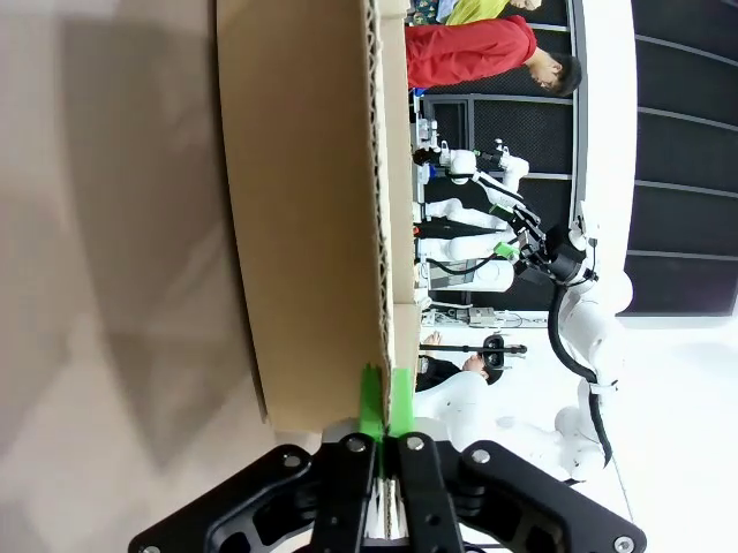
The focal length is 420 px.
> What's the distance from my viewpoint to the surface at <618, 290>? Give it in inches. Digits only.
28.0
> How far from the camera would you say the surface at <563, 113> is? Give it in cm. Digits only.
401.7
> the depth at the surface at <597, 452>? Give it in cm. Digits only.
84.5
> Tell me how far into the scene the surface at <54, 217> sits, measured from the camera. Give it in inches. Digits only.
4.7
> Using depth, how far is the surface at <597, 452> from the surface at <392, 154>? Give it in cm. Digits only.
85.4
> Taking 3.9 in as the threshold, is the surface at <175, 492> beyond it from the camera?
yes
